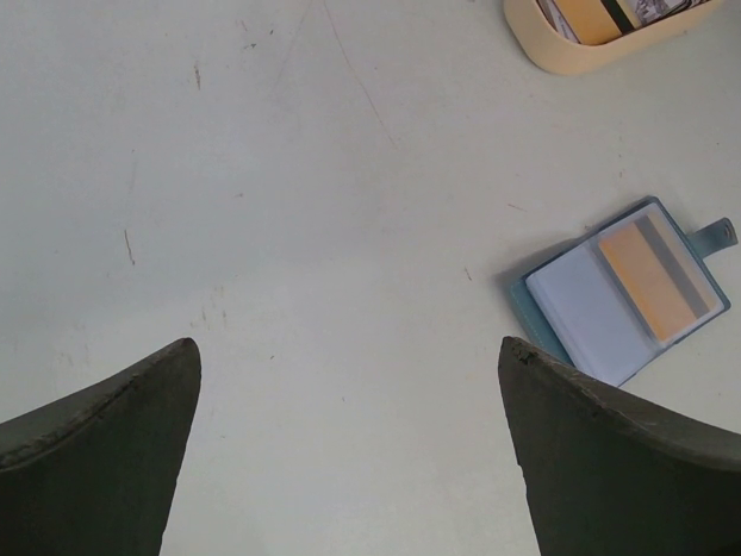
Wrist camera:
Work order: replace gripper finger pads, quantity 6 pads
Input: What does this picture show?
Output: A scuffed pale surface seen from above, with a blue-edged case with a tab at the right, part of a cream container holding some items at the top right, and two dark gripper fingers at the bottom.
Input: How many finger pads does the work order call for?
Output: The work order calls for 6 pads.
Input: The holder at (627, 292) is on the left or the right of the end effector?
Output: right
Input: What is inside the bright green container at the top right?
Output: The container at the top right is cream, not bright green, and it holds some flat items that look like cards or papers.
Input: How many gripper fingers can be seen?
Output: Two gripper fingers can be seen.
